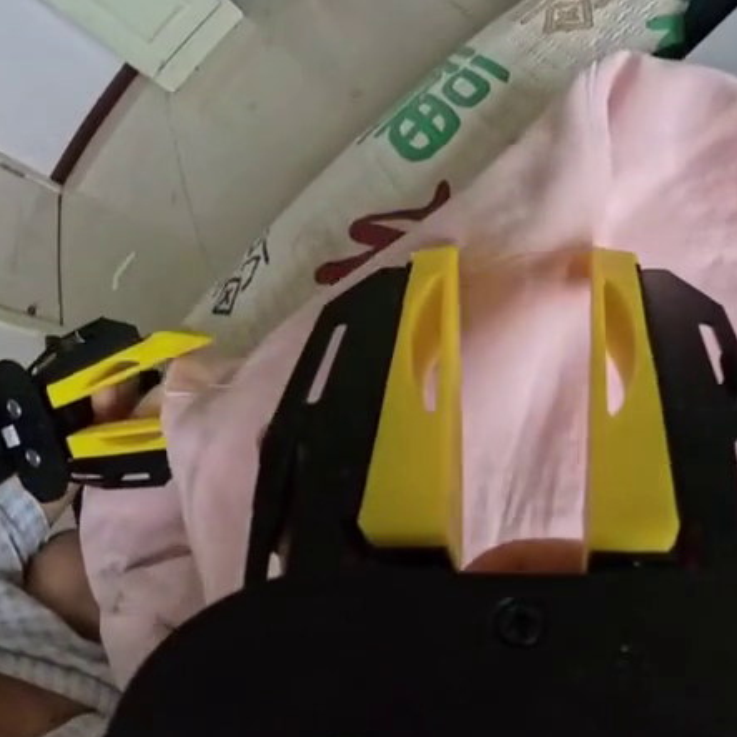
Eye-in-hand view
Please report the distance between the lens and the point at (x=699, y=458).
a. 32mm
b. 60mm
b. 60mm
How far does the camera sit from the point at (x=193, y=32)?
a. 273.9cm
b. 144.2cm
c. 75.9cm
b. 144.2cm
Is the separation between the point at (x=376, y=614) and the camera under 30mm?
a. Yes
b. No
b. No
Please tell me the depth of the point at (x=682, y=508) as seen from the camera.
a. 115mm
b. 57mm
b. 57mm
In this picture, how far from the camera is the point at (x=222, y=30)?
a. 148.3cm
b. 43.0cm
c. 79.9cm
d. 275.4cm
a. 148.3cm
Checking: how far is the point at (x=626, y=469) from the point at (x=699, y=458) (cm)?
1.2cm.
